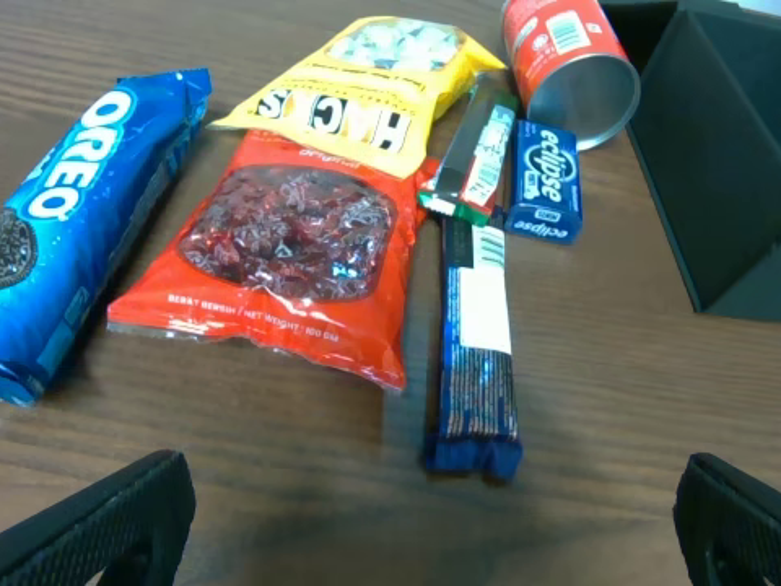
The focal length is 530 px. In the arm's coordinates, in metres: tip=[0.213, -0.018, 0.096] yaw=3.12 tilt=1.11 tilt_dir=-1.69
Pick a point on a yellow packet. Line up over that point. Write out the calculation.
Yellow packet: at (358, 98)
Spot straight below the gripper: (362, 579)
Gap right in the image ≈ -0.024 m
Gap up in the image ≈ 0.222 m
Image right, in the arm's axes = (cos(yaw), sin(yaw)) = (cos(3.12), sin(3.12)) = (-1.000, 0.022)
Image up, in the arm's axes = (-sin(yaw), cos(yaw)) = (-0.022, -1.000)
Move = gap right * image right + gap up * image up = -0.024 * (-1.000, 0.022) + 0.222 * (-0.022, -1.000) = (0.019, -0.223) m
New position = tip + move = (0.213, -0.018) + (0.019, -0.223) = (0.232, -0.241) m
Distance to move = sqrt(0.019^2 + (-0.223)^2) = 0.224 m
Lined up already (within 0.02 m)? 0.224 >= 0.02, so no
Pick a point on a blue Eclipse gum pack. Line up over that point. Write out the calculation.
Blue Eclipse gum pack: at (544, 217)
Spot straight below the gripper: (362, 579)
Gap right in the image ≈ 0.079 m
Gap up in the image ≈ 0.170 m
Image right, in the arm's axes = (cos(yaw), sin(yaw)) = (cos(3.12), sin(3.12)) = (-1.000, 0.022)
Image up, in the arm's axes = (-sin(yaw), cos(yaw)) = (-0.022, -1.000)
Move = gap right * image right + gap up * image up = 0.079 * (-1.000, 0.022) + 0.170 * (-0.022, -1.000) = (-0.083, -0.168) m
New position = tip + move = (0.213, -0.018) + (-0.083, -0.168) = (0.130, -0.186) m
Distance to move = sqrt((-0.083)^2 + (-0.168)^2) = 0.187 m
Lined up already (within 0.02 m)? 0.187 >= 0.02, so no
